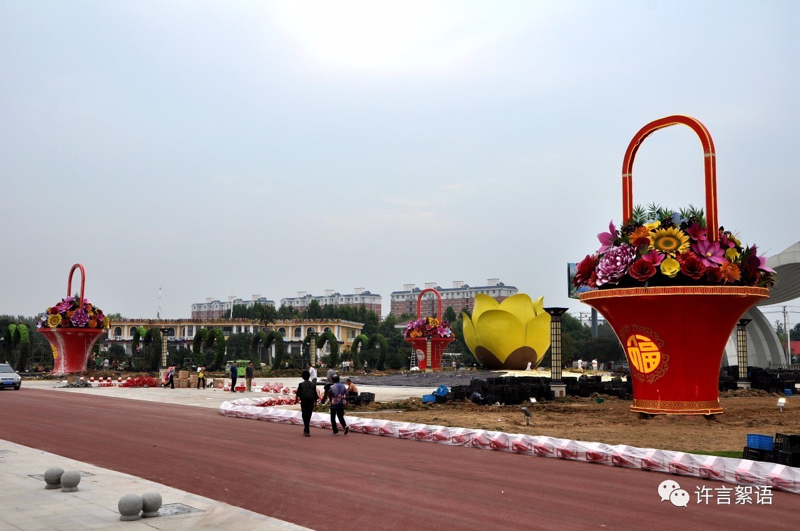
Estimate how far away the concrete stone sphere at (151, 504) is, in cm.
821.5
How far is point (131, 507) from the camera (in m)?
8.03
